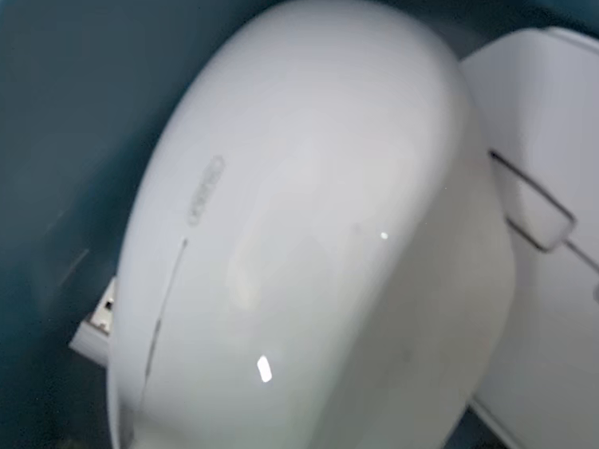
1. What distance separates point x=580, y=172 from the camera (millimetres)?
101 mm
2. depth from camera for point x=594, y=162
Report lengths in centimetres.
10.0 cm
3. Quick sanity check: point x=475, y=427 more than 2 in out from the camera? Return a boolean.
True
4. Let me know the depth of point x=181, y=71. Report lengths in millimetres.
94 mm
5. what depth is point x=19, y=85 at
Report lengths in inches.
2.9 in
